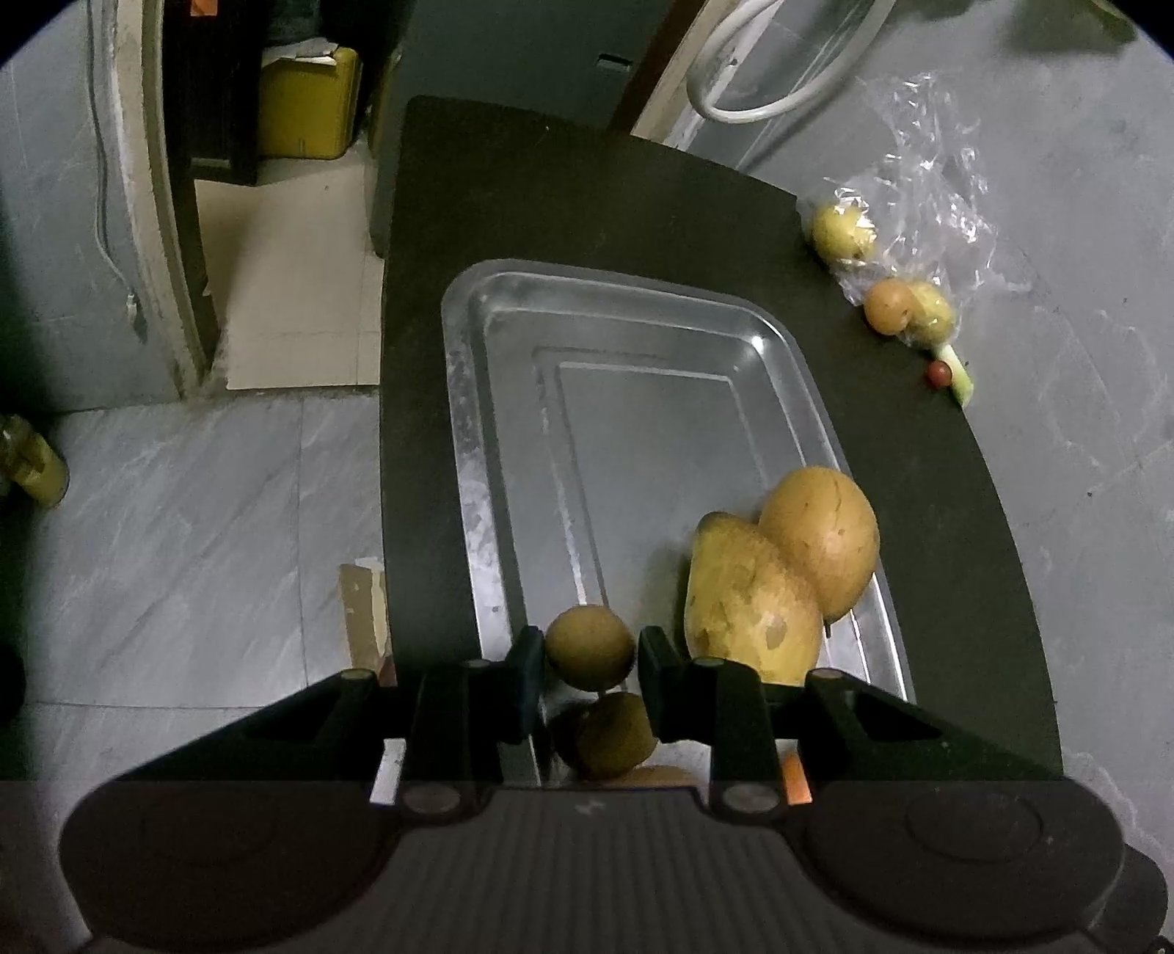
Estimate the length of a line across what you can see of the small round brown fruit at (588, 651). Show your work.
Real span ~ 2.7 cm
Edge pixels: (584, 690), (594, 604)
Span in pixels = sqrt((594 - 584)**2 + (690 - 604)**2) = 87 px
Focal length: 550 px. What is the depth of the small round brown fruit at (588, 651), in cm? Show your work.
Depth = focal length * real span / span in pixels = 550 * 2.7 / 87 = 17.1 cm
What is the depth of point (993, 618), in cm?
31.9
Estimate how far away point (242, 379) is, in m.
0.924
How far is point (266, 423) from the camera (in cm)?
91.7
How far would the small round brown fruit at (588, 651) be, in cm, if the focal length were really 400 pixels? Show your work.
Depth = focal length * real span / span in pixels = 400 * 2.7 / 87 = 12.4 cm
